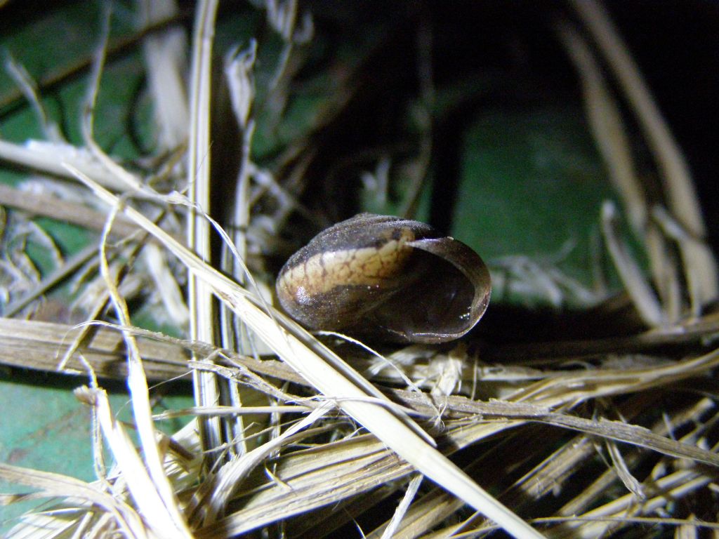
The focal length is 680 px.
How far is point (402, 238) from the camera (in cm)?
4.7
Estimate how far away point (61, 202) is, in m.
0.063
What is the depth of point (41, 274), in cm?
6.2
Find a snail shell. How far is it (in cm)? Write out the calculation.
Location: (386, 281)
Opposite edges: (279, 275), (489, 288)
Size in the image = sqrt((489 - 279)^2 + (288 - 275)^2) = 210 px
Physical size ≈ 1.5 cm
Depth = focal length * physical size / size in the image = 680 * 1.5 / 210 = 4.9 cm
